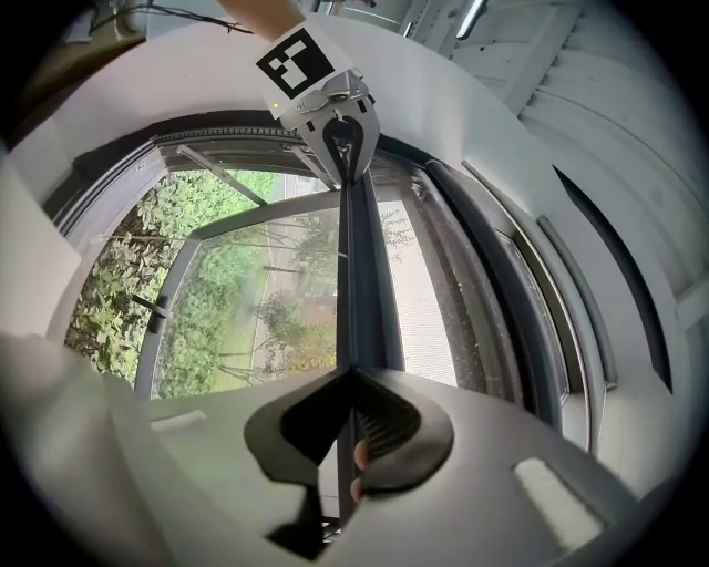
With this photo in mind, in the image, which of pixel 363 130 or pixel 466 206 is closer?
pixel 363 130

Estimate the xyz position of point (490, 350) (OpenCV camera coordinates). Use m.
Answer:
(0.182, 0.088, 0.177)

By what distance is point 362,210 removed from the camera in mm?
170

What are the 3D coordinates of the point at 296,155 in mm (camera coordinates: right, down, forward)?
(-138, -321, 353)

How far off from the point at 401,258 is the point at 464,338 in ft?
0.641

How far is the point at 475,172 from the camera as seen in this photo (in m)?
0.333

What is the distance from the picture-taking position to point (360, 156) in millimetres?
186

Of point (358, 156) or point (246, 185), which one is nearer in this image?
point (358, 156)

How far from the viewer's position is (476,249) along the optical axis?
0.748ft

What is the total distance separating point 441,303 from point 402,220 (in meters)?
0.231

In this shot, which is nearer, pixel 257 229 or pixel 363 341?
pixel 363 341

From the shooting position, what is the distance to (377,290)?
13.0 cm

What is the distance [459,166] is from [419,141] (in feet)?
0.487

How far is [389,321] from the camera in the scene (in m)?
0.120

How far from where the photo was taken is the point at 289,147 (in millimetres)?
331

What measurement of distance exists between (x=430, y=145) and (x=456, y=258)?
0.332m

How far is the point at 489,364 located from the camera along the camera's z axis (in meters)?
0.174

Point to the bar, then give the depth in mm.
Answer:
[360, 267], 139 mm
